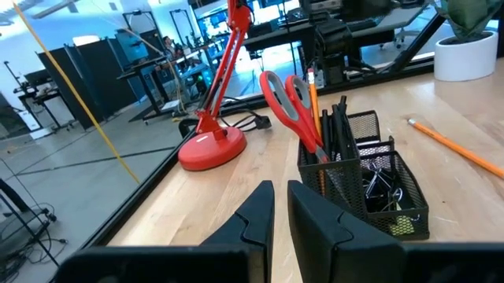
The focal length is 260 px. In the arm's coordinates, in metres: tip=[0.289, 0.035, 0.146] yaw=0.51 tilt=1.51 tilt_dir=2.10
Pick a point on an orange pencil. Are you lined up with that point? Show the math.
Orange pencil: at (457, 148)
Where the gripper would land if it went straight down: below the image
Offset right in the image ≈ 0.221 m
Offset up in the image ≈ 0.205 m
Image right, in the arm's axes = (cos(yaw), sin(yaw)) = (cos(0.51), sin(0.51)) = (0.873, 0.488)
Image up, in the arm's axes = (-sin(yaw), cos(yaw)) = (-0.488, 0.873)
Move = offset right × image right + offset up × image up = 0.221 × (0.873, 0.488) + 0.205 × (-0.488, 0.873) = (0.093, 0.287) m
Goal = tip + move = (0.289, 0.035) + (0.093, 0.287) = (0.382, 0.322) m
Distance to move = √(0.093² + 0.287²) = 0.302 m
Lined up (within 0.02 m)? 0.302 ≥ 0.02, so no
